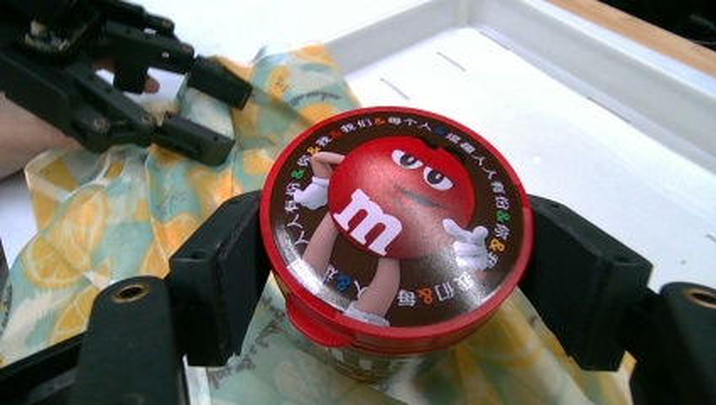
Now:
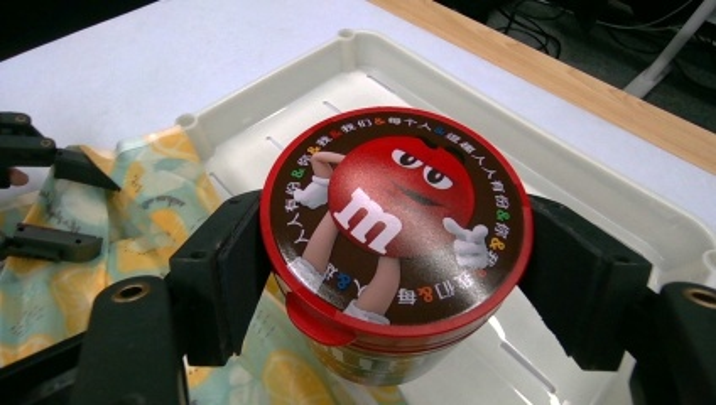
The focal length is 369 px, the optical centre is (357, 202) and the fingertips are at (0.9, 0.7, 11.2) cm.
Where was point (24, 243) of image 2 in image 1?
[169, 132]
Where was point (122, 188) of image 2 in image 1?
[264, 90]
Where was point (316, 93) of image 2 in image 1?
[426, 45]
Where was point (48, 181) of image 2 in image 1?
[182, 87]
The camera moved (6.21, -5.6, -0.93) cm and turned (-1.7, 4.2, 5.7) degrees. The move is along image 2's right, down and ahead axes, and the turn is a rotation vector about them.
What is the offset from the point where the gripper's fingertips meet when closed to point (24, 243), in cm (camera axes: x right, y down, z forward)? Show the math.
Match in image 1: (169, 132)
Lens distortion: small
Corrected for the turn = (169, 132) rotated by (1.7, -4.2, -5.7) degrees = (125, 139)
Disparity in y = 139 - 243 = -104 px
Pixels from centre = 139 - 202 = -63 px
Depth = (focal length * move down - pixels from centre * move ahead) / disparity = (369 * (-5.6) - (-63) * (-0.93)) / (-104) = (-2066.4 - 58.59) / (-104) = -2124.99 / (-104) = 20.4 cm
Right of the camera ≈ -18.6 cm
Down from the camera ≈ 2.3 cm
Offset = (right, down, depth) - fingertips = (-18.6, 2.3, 20.4) - (0.9, 0.7, 11.2) = (-19.5, 1.6, 9.2) cm
Would closing now pinch that exact spot? no
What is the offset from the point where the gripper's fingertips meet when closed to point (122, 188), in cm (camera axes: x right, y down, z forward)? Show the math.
Match in image 1: (264, 90)
Lens distortion: small
Corrected for the turn = (264, 90) rotated by (1.7, -4.2, -5.7) degrees = (222, 87)
Disparity in y = 87 - 188 = -101 px
Pixels from centre = 87 - 202 = -115 px
Depth = (focal length * move down - pixels from centre * move ahead) / disparity = (369 * (-5.6) - (-115) * (-0.93)) / (-101) = (-2066.4 - 106.95) / (-101) = -2173.35 / (-101) = 21.5 cm
Right of the camera = (x - centre x) * depth / focal length = (122 - 357) * 21.5 / 369 = -13.7 cm
Down from the camera = (y - centre y) * depth / focal length = (188 - 202) * 21.5 / 369 = -0.8 cm
Offset = (right, down, depth) - fingertips = (-13.7, -0.8, 21.5) - (0.9, 0.7, 11.2) = (-14.6, -1.5, 10.3) cm
Would closing now pinch that exact spot? no
